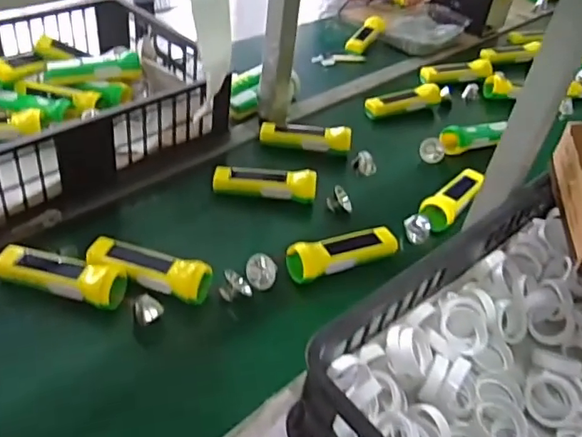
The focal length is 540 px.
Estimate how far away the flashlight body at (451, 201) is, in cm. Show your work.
Opposite edges: (425, 219), (484, 176)
Physical size ≈ 11.9 cm
Apparent size = √((484 - 425)² + (219 - 176)²) = 73 px
Distance = focal length · physical size / apparent size = 540 · 11.9 / 73 = 88.0 cm
